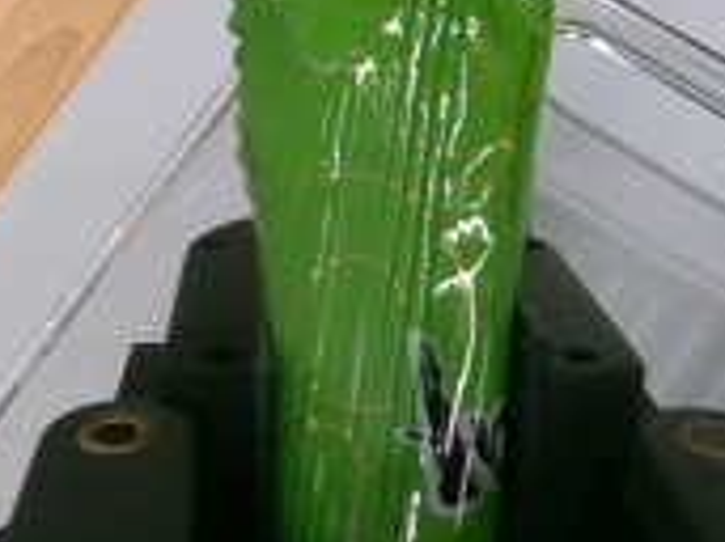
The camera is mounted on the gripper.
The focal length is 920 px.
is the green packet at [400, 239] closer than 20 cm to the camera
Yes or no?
yes
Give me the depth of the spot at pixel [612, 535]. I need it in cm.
8.3 cm
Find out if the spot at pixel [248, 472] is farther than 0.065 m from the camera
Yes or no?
yes
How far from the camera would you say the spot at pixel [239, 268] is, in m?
0.102 m
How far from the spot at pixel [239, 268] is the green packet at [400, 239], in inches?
0.9 in
